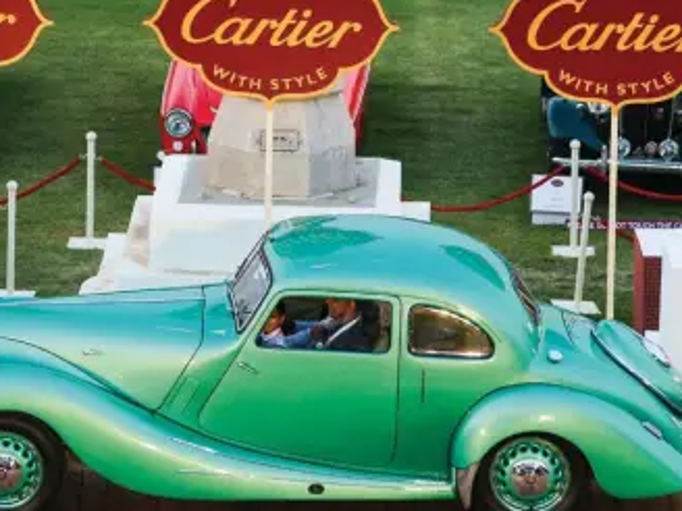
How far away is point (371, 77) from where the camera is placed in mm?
22852

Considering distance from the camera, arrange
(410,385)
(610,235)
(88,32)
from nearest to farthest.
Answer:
(410,385)
(610,235)
(88,32)

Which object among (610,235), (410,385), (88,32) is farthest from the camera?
(88,32)

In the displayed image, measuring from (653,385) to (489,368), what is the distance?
89cm

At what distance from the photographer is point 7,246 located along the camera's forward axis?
18.3 m

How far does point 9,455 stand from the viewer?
12.9 meters

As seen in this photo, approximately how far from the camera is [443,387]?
12972 millimetres

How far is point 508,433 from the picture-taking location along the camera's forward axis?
42.1 feet

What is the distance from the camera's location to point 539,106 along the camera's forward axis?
2215 cm

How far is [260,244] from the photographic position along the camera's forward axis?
541 inches

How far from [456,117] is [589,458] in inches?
368

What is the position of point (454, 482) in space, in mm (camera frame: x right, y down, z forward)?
(531, 1067, 12992)

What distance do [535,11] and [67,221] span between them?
5429 millimetres

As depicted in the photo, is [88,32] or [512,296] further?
[88,32]

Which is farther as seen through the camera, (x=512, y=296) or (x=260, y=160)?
(x=260, y=160)

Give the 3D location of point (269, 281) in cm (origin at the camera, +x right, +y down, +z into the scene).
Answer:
(-34, 12, 1317)

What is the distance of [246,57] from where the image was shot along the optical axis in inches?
597

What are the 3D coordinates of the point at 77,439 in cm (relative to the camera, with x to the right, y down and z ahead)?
(-122, 85, 1280)

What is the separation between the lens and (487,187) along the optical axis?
20.2 m

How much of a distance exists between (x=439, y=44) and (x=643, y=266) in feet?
26.4

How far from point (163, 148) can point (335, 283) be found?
7708 mm

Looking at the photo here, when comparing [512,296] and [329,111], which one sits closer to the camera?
[512,296]

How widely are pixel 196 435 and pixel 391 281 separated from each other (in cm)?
117
